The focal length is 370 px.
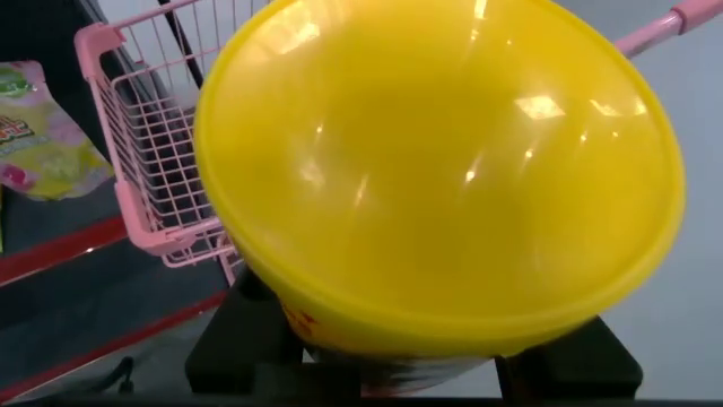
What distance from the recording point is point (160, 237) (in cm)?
32.1

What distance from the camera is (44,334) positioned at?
849mm

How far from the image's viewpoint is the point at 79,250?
1.852 feet

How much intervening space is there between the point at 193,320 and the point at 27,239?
0.518 meters

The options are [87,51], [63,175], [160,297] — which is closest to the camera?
[87,51]

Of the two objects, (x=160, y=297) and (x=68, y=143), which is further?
(x=160, y=297)

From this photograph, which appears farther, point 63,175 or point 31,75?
point 63,175

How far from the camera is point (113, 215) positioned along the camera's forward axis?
22.37 inches

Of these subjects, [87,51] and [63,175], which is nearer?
[87,51]

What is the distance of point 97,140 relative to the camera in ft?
1.769

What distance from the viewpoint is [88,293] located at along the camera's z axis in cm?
89.0

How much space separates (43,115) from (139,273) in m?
0.563

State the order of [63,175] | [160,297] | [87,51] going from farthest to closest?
1. [160,297]
2. [63,175]
3. [87,51]

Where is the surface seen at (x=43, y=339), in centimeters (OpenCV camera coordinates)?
(-72.7, 31.0, 84.5)

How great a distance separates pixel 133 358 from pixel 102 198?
582mm

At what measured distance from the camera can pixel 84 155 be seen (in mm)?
527

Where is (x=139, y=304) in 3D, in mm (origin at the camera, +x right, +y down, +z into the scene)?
(-539, 244, 895)

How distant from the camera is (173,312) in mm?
899

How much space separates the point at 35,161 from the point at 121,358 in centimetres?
64.6

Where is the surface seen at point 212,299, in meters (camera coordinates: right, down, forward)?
(-0.371, 0.237, 0.921)

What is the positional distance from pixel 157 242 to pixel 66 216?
1.184 feet

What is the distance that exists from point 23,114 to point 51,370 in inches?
26.77

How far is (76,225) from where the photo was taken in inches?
21.88
